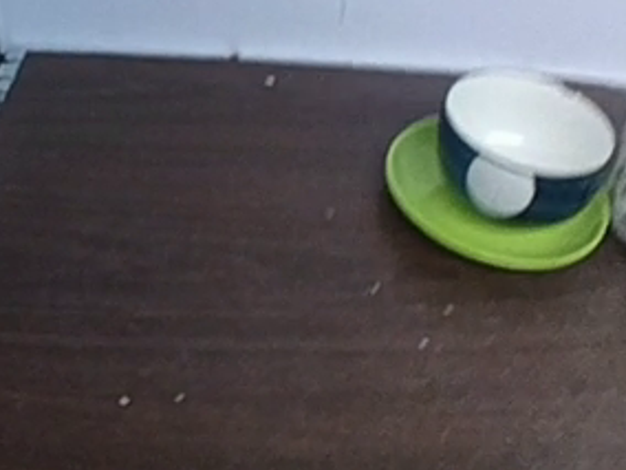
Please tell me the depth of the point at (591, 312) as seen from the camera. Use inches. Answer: 16.6 inches
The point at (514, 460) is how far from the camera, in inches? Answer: 13.5 inches
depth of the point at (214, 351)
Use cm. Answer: 37.0 centimetres
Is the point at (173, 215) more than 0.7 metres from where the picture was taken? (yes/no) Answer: no
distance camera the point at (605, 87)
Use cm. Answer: 64.4 centimetres
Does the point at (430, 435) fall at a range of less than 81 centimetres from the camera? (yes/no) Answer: yes
